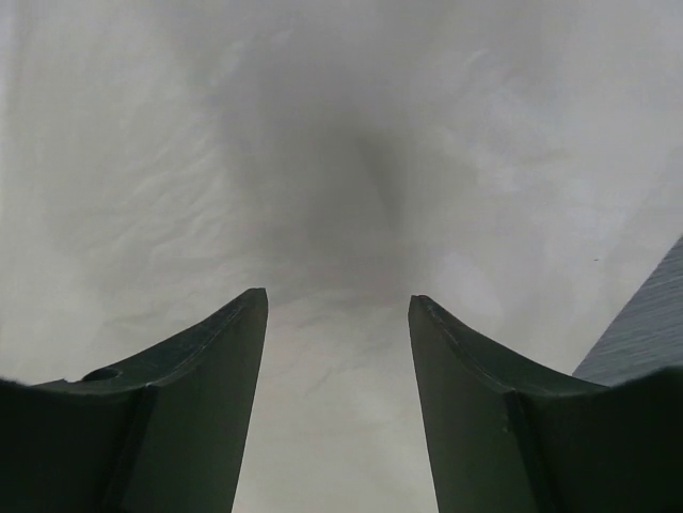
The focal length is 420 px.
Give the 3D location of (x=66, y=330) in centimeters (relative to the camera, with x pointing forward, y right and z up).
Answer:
(21.9, -14.6, -4.0)

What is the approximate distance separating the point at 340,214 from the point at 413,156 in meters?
0.038

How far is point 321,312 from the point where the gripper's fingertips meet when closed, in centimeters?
4.4

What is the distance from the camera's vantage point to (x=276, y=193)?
177 mm

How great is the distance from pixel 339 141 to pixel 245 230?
57 mm

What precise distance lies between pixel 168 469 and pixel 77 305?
0.177 m

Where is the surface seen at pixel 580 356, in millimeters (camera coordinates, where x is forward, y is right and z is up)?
(179, 102, -43)

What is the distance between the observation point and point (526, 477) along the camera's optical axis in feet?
0.202

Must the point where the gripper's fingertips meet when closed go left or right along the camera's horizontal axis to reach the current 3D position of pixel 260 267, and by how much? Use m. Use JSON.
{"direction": "left", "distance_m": 0.034}

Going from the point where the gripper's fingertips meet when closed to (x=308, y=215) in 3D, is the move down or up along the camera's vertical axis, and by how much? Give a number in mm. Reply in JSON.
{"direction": "up", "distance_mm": 35}

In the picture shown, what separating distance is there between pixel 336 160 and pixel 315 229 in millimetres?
30

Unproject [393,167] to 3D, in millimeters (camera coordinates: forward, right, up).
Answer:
(166, 20, 35)

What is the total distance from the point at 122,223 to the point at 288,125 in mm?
93

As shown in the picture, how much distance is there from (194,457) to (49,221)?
0.170 meters

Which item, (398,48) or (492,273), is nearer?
(398,48)

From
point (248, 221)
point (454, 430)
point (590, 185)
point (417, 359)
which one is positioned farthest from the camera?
point (248, 221)

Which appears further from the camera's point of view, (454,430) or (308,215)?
(308,215)

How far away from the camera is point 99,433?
52 mm

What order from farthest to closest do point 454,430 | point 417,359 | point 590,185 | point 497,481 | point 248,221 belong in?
1. point 248,221
2. point 590,185
3. point 417,359
4. point 454,430
5. point 497,481

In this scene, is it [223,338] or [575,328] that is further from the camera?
[575,328]

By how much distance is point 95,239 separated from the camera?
7.80 inches

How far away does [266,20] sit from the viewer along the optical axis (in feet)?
0.511

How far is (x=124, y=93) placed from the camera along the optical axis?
173mm

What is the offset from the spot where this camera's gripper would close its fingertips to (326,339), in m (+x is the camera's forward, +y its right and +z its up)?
(0.047, -0.005, -0.021)

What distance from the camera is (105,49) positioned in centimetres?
16.8

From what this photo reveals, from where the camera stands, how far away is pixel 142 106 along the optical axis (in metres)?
0.174

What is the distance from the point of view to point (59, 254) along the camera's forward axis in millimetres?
204
